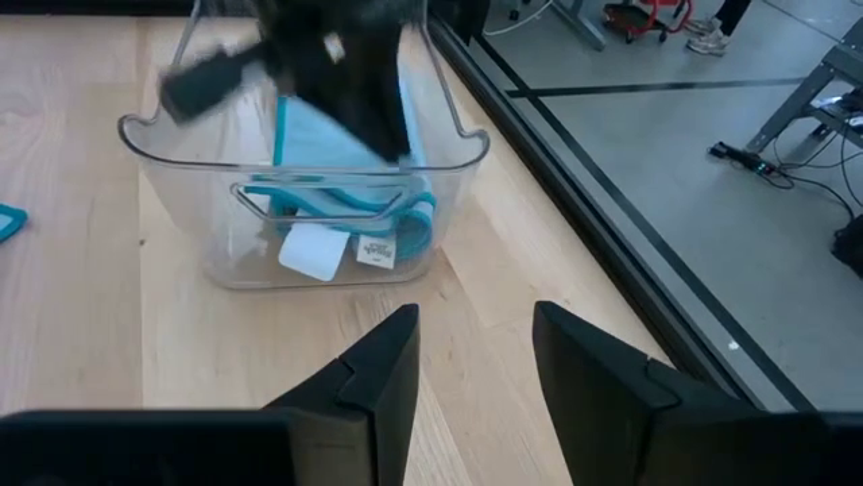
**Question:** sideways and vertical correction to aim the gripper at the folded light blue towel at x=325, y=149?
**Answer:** 9.1 centimeters to the left; 0.9 centimeters up

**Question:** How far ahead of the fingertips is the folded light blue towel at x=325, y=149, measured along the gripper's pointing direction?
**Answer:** 23.1 centimeters

